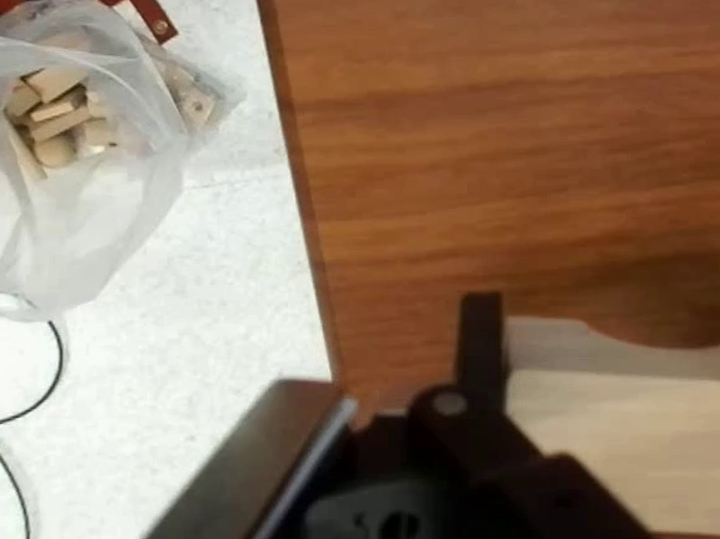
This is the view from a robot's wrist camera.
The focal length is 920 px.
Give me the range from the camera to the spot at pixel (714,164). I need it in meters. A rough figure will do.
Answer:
0.18 meters
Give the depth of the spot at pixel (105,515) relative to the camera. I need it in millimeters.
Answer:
1138 millimeters
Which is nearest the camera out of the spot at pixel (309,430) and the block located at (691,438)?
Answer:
the spot at pixel (309,430)
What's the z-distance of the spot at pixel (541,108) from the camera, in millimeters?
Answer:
184 millimeters
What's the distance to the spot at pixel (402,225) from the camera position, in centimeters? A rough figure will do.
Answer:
20 centimeters
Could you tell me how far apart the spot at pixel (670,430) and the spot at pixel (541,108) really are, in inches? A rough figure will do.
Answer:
3 inches
